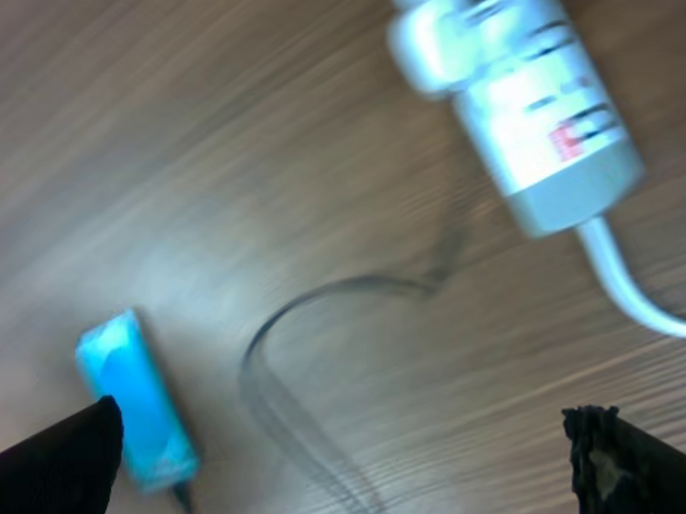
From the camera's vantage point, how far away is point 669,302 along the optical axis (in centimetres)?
28.6

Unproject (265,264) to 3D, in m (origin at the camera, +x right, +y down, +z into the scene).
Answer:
(-0.059, 0.006, 0.358)

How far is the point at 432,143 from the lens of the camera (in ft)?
1.025

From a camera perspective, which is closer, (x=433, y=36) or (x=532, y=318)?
(x=433, y=36)

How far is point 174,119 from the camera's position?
0.364 m

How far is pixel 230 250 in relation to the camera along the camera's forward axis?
36.4cm

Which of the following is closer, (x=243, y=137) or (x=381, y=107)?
(x=381, y=107)

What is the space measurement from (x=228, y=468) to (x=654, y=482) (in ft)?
1.243

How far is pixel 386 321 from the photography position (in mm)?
337

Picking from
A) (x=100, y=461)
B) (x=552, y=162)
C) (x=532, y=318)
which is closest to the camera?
(x=100, y=461)

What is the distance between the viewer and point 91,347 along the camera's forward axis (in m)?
0.404

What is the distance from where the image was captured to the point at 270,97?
0.340 meters

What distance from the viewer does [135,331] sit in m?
0.396

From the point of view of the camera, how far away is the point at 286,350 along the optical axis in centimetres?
36.2

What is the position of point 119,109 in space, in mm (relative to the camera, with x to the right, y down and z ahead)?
(-180, -119, 377)

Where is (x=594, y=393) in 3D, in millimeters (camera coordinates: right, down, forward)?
(165, 90, 304)

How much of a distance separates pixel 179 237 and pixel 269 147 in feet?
0.343

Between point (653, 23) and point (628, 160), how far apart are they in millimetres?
81

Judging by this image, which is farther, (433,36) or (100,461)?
(433,36)

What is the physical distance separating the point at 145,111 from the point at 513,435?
0.367 metres

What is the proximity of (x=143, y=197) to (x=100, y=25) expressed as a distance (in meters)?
0.141

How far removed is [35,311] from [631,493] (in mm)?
482

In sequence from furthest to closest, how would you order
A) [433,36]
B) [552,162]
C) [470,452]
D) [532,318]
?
[470,452]
[532,318]
[552,162]
[433,36]
